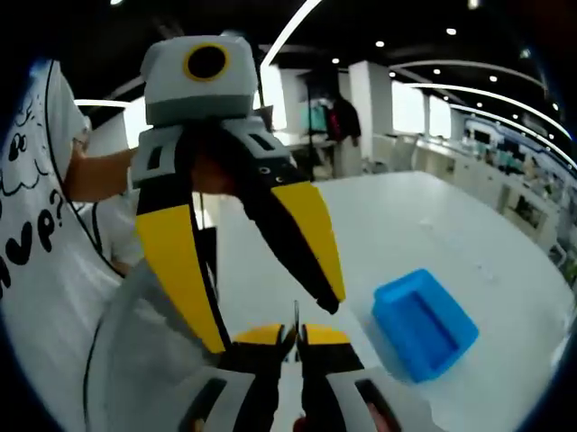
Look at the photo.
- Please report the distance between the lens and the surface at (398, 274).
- Approx. 34.1 centimetres.
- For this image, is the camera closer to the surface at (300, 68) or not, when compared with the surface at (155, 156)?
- No.
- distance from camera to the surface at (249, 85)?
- Approx. 9.7 centimetres.
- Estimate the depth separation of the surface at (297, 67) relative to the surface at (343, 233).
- Approx. 205.1 centimetres.
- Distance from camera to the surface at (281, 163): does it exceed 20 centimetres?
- No.
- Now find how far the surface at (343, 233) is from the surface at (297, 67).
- Approx. 361.4 centimetres.
